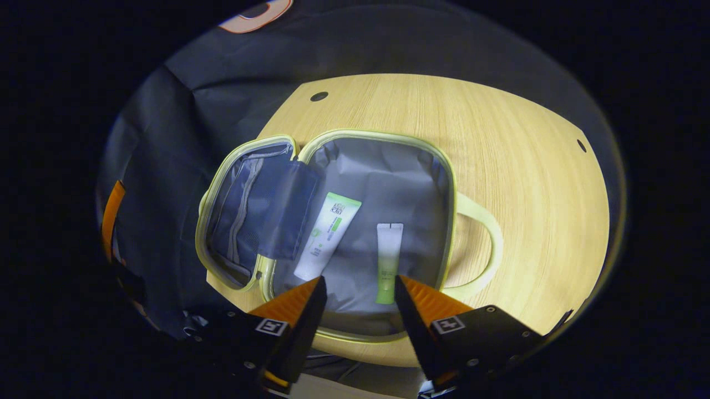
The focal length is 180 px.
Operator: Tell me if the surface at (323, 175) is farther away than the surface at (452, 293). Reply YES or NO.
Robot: YES
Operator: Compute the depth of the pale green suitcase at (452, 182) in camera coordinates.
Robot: ~187 mm
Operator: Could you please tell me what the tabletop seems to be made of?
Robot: The tabletop seems to be made of light wood or a wood-effect material.
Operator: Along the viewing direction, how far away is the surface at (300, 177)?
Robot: ~250 mm
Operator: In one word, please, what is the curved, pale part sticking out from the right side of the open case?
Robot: Handle
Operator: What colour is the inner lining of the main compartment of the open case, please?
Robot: Dark grey
